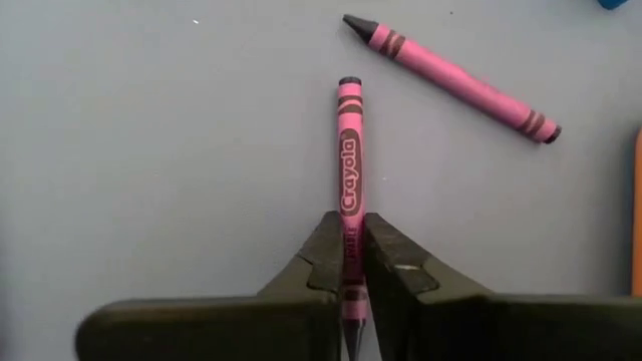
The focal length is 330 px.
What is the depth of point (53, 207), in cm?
8.9
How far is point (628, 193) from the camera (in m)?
0.114
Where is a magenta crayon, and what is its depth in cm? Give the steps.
Position in the image: (505, 108)
Endpoints: (344, 17), (556, 137)
Size in the image = √((556 - 344)² + (137 - 17)²) = 244 px
Actual size ≈ 8.1 cm
Depth = focal length × actual size / size in the image = 330 × 8.1 / 244 = 11.0 cm
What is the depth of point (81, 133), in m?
0.092
